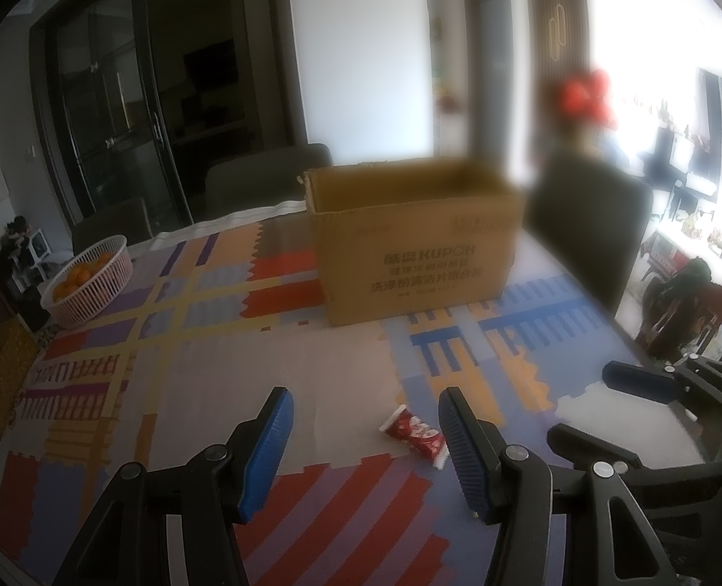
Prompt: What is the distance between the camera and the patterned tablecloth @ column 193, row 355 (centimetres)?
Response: Roughly 35.2 centimetres

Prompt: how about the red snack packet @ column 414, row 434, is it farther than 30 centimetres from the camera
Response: No

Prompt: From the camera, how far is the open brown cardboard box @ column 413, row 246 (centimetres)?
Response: Roughly 30.9 centimetres

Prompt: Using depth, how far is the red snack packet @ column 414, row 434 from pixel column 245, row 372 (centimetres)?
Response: Roughly 19.7 centimetres

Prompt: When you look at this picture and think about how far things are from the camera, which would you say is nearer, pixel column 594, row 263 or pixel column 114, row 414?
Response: Pixel column 114, row 414

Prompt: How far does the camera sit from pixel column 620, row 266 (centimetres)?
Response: Roughly 55.4 centimetres

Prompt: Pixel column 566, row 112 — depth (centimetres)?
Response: Roughly 186.9 centimetres

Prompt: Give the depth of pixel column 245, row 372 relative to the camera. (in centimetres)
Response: Roughly 32.5 centimetres

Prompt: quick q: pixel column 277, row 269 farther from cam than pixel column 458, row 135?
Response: No

